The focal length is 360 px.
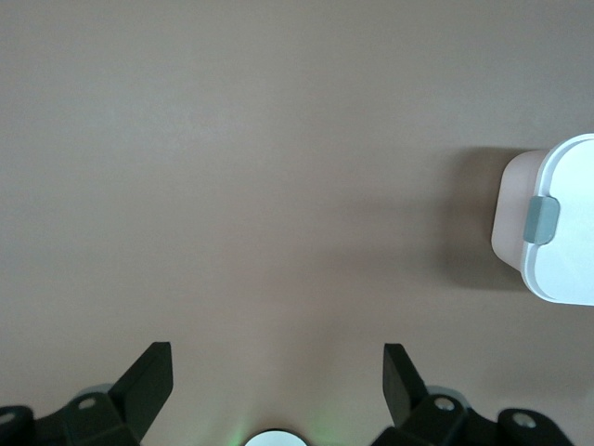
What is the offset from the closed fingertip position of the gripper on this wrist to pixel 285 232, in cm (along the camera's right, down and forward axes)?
(-1.5, -5.2, 47.6)

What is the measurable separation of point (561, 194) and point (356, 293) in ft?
1.148

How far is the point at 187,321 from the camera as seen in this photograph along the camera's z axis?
66.7cm

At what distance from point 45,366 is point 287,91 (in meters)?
0.677

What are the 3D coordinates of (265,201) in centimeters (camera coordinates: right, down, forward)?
(-5.9, -4.5, 62.8)

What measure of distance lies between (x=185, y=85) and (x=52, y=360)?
22.31 inches

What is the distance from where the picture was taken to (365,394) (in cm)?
70.5

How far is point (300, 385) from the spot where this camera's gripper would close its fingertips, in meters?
0.588

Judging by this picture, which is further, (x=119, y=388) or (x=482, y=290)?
(x=482, y=290)

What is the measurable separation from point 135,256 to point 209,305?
158mm

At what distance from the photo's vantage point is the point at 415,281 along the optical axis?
66.3cm

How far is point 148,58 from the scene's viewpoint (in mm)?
579

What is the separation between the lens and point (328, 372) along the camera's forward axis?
694mm

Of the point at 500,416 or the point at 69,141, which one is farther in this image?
the point at 69,141

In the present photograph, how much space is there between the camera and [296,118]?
603mm

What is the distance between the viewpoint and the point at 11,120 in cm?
59.1

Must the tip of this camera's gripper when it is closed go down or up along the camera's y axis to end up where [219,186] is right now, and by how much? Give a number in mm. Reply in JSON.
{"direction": "up", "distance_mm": 132}

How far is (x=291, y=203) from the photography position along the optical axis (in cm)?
63.0

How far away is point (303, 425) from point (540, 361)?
0.486 meters

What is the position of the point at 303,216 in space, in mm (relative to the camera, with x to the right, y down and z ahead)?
(5, -19, 635)

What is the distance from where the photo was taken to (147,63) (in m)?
0.580

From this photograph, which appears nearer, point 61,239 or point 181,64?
point 181,64

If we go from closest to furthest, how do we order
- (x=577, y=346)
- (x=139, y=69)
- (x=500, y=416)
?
(x=500, y=416) < (x=139, y=69) < (x=577, y=346)

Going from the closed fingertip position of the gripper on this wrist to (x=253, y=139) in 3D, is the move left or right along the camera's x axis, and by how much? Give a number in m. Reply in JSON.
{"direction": "left", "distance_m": 0.068}

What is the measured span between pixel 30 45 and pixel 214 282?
19.15 inches

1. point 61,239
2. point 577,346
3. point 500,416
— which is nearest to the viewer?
point 500,416

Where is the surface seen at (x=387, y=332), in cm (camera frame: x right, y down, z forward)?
(16.6, 19.9, 68.1)
